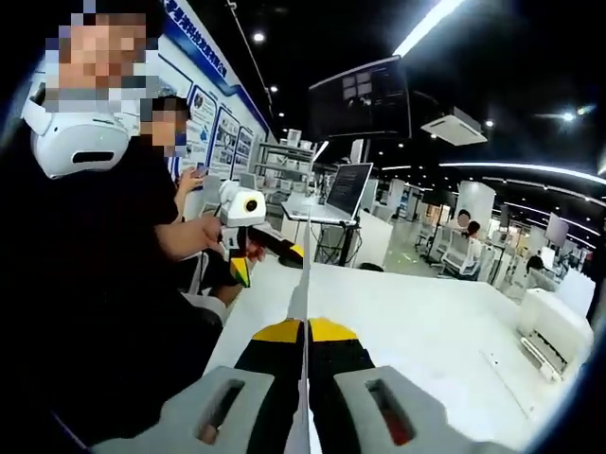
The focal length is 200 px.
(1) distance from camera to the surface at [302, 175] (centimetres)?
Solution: About 491.8 cm
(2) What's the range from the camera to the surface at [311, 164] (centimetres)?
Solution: About 469.1 cm
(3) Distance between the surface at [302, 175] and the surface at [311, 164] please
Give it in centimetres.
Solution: About 38.4 cm
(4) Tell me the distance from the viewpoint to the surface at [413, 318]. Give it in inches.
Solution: About 16.2 in
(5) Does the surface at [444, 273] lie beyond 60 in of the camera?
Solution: Yep
